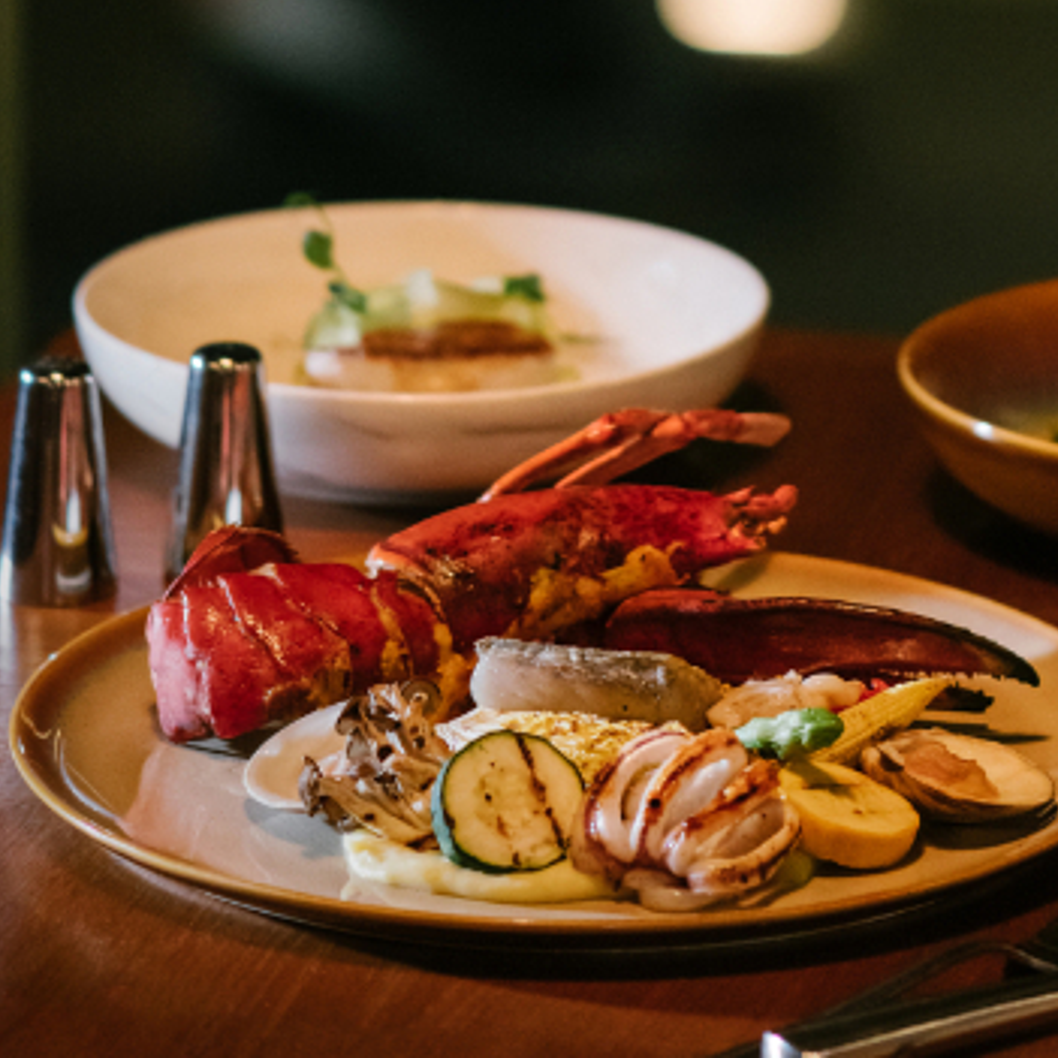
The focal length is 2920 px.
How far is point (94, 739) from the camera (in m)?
0.753
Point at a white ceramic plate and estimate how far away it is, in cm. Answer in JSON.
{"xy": [308, 872], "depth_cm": 69.0}
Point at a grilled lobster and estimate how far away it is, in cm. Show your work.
Location: (519, 592)
Opposite edges: (146, 628), (1026, 664)
Span in the image = sqrt((1026 - 146)**2 + (664 - 628)**2) = 881 px
Real span ~ 24.1 cm
Distance from the camera = focal length * real span / span in the image = 2920 * 24.1 / 881 = 79.9 cm
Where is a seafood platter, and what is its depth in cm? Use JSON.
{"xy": [574, 718], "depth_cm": 72.1}
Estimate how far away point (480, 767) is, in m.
0.687
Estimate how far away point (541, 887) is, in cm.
67.4
